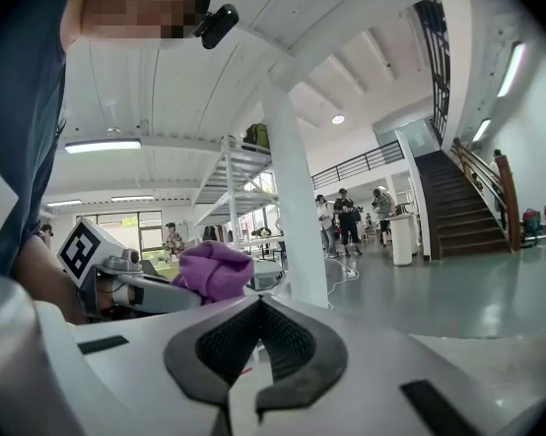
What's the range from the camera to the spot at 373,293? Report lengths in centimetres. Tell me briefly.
The camera sees the spot at 373,293 at a depth of 130.3 cm.
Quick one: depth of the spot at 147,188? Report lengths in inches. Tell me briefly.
In camera coordinates, the spot at 147,188 has a depth of 124.3 in.
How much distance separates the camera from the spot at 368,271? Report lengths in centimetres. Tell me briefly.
Seen from the camera, the spot at 368,271 lies at a depth of 197.3 cm.
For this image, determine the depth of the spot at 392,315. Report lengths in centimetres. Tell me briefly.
The camera sees the spot at 392,315 at a depth of 86.8 cm.
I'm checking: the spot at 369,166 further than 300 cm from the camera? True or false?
True.
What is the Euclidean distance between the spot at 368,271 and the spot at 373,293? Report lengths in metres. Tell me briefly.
Going straight from the spot at 368,271 to the spot at 373,293 covers 0.770 m.
